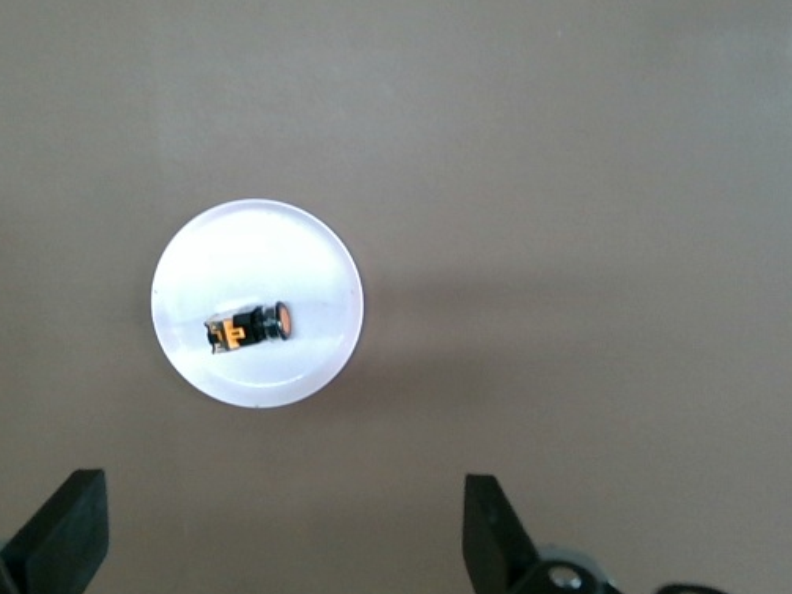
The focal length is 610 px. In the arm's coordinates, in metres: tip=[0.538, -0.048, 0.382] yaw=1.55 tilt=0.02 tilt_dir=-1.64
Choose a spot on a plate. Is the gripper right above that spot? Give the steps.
Plate: at (249, 256)
Going straight down, the gripper lands at: (321, 284)
Offset right in the image ≈ -0.064 m
Offset up in the image ≈ 0.027 m
Image right, in the arm's axes = (cos(yaw), sin(yaw)) = (cos(1.55), sin(1.55)) = (0.021, 1.000)
Image up, in the arm's axes = (-sin(yaw), cos(yaw)) = (-1.000, 0.021)
Move = offset right · image right + offset up · image up = -0.064 · (0.021, 1.000) + 0.027 · (-1.000, 0.021) = (-0.028, -0.063) m
New position = tip + move = (0.538, -0.048) + (-0.028, -0.063) = (0.510, -0.111) m
Distance to move = √((-0.028)² + (-0.063)²) = 0.069 m
Lined up (within 0.02 m)? 0.069 ≥ 0.02, so no
